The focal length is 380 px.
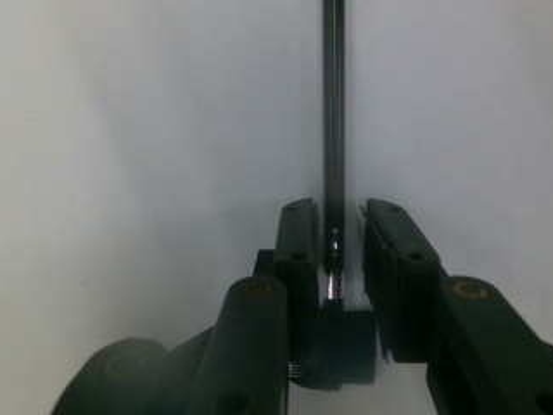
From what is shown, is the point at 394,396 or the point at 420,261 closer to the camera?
the point at 420,261

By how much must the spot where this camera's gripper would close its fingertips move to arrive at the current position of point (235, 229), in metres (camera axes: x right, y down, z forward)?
(-0.030, 0.000, 0.002)

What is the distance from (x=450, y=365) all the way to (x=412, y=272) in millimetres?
16

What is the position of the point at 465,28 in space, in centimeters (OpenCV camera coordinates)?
(5.1, -4.8, 9.6)

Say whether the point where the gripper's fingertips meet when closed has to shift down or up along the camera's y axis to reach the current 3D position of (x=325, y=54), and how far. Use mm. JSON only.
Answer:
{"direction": "up", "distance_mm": 48}

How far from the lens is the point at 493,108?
9.8cm

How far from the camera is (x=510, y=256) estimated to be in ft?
0.337

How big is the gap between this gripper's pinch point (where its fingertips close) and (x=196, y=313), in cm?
5.1

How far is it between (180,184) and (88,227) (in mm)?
32

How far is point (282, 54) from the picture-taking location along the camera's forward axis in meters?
0.104

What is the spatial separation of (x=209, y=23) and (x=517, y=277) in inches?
4.47

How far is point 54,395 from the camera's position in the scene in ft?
0.426

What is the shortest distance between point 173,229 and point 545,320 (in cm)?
11.4

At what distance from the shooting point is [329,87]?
4.02 inches

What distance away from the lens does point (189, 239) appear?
0.379ft

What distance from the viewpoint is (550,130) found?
0.317 feet

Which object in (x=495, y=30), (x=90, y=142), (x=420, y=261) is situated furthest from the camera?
(x=90, y=142)

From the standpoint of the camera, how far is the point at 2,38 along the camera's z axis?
0.114 metres

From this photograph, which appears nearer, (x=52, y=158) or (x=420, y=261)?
(x=420, y=261)

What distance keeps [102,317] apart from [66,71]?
7.5 cm

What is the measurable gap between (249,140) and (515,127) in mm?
74

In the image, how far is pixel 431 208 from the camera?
10.4cm

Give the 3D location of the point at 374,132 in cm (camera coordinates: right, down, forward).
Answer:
(2.7, -2.1, 10.3)

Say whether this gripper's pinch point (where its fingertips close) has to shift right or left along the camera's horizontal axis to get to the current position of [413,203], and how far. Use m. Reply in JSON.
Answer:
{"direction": "right", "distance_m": 0.021}

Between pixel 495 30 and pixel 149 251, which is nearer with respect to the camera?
pixel 495 30

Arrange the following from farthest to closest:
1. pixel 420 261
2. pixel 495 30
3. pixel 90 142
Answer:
pixel 90 142, pixel 495 30, pixel 420 261

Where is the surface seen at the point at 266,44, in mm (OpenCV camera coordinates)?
(-2, -45, 104)
